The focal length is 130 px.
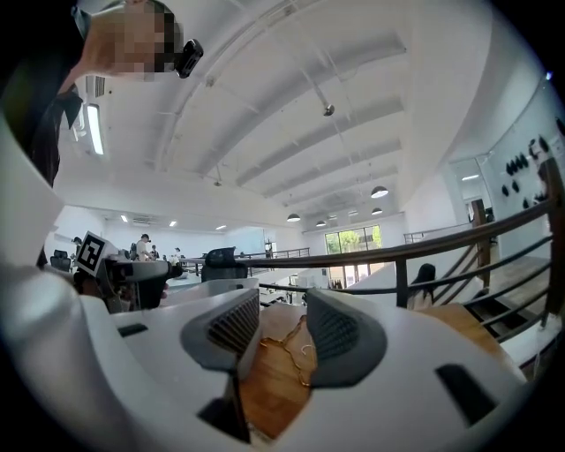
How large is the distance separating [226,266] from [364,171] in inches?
200.28

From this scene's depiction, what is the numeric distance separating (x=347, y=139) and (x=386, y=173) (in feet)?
7.930

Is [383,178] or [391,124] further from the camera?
[383,178]

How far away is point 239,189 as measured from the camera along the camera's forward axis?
16.019 feet

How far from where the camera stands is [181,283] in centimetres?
130.2

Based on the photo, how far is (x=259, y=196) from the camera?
5636mm

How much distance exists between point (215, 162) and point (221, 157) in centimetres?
27.8

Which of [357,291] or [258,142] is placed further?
[258,142]

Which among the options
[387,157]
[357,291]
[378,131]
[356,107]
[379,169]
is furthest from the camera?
[379,169]

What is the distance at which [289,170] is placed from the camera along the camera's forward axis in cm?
432.2

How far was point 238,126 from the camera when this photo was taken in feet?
7.727

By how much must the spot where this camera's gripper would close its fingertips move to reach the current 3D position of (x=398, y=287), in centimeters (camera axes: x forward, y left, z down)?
(42.0, -61.8, 29.1)

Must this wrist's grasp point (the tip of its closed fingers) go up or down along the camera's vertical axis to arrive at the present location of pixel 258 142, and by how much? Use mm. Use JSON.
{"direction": "up", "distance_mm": 2043}

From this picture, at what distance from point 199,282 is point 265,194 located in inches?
185.02

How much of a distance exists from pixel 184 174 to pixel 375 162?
6.016 metres

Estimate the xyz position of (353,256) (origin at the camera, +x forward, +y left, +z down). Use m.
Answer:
(0.690, -0.402, 0.194)

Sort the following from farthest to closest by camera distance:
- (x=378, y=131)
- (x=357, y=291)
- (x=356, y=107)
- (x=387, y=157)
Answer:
(x=387, y=157)
(x=378, y=131)
(x=356, y=107)
(x=357, y=291)

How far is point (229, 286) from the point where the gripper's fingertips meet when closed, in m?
0.588

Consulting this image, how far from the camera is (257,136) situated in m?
2.778

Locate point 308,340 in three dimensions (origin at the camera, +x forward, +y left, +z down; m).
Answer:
(0.386, -0.094, 0.432)

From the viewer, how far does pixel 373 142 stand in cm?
297.3

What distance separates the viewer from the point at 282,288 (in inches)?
38.33

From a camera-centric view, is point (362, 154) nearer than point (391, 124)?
No

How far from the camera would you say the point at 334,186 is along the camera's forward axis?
5.169 meters

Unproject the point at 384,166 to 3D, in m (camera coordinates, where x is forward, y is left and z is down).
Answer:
(3.811, -3.592, -1.982)

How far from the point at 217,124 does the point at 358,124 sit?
10.019 ft

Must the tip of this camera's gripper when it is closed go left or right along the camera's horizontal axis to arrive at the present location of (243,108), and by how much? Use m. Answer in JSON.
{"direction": "left", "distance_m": 0.724}
